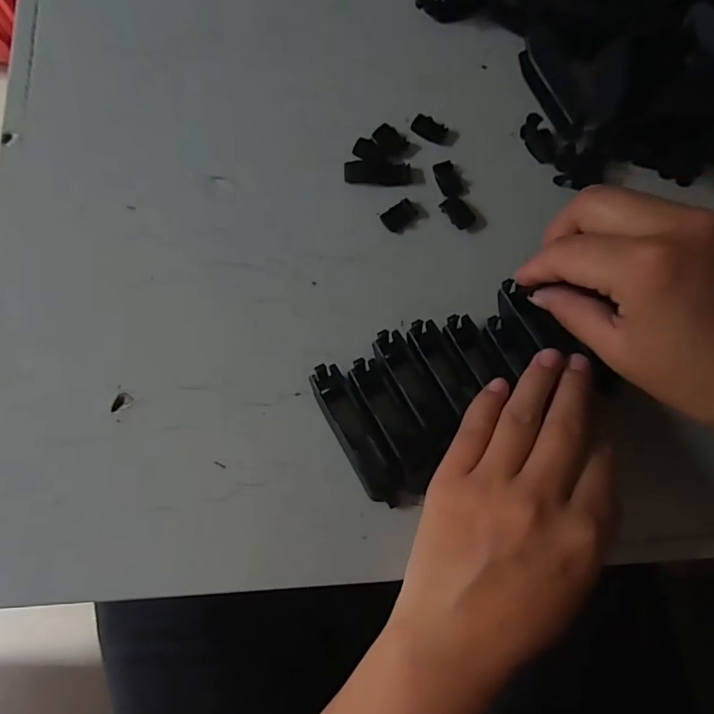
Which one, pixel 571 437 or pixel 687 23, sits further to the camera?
pixel 687 23

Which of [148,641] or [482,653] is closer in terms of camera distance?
[482,653]

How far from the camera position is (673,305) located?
0.17 metres

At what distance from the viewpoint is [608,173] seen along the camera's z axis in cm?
29.4

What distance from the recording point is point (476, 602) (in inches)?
8.08

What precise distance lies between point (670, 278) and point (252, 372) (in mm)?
184

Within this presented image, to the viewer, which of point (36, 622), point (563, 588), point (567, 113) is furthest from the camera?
point (36, 622)

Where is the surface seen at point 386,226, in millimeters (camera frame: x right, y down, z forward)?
(16, -74, 276)

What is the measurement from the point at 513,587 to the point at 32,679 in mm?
781

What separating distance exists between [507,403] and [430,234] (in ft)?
0.36

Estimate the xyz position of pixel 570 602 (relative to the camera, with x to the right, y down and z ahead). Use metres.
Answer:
(0.085, 0.097, 0.195)

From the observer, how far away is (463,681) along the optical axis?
8.11 inches

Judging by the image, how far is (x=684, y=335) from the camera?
175mm

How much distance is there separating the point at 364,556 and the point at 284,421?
7.7 cm

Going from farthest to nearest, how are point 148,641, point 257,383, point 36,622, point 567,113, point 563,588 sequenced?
1. point 36,622
2. point 148,641
3. point 567,113
4. point 257,383
5. point 563,588

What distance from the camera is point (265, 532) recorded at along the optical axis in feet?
0.80

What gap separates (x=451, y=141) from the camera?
29.5cm

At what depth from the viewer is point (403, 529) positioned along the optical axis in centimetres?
23.9

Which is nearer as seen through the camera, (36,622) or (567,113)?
(567,113)

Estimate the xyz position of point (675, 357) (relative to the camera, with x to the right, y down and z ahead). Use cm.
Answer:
(11.7, 0.0, 18.1)

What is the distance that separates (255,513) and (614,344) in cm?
18.1

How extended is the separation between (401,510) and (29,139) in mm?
287

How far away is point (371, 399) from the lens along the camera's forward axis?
245 millimetres
